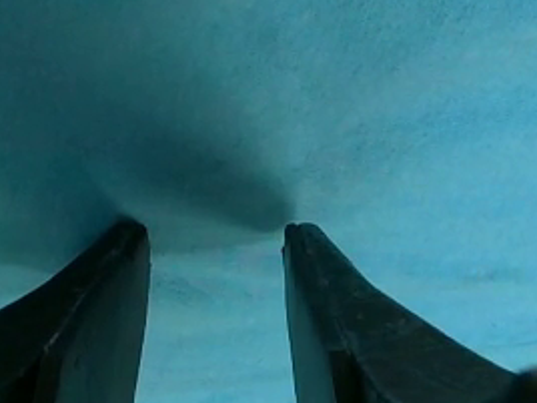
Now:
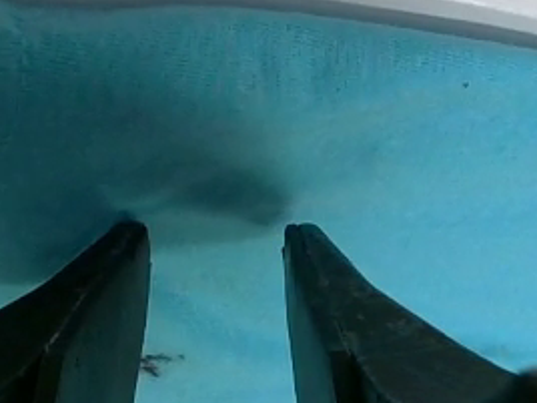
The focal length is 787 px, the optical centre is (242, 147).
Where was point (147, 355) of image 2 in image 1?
hidden
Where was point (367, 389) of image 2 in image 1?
on the gripper
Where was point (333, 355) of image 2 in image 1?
on the gripper
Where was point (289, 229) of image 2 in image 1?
on the gripper
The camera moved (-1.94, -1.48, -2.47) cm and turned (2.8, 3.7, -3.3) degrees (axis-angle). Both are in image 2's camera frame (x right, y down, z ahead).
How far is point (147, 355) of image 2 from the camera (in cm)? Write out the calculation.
Same point in image 1: hidden, so can't triangulate
Estimated depth ≈ 18.2 cm
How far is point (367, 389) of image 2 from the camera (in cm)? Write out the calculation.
Same point in image 1: it moves with the camera, so can't triangulate
Estimated depth ≈ 7.1 cm
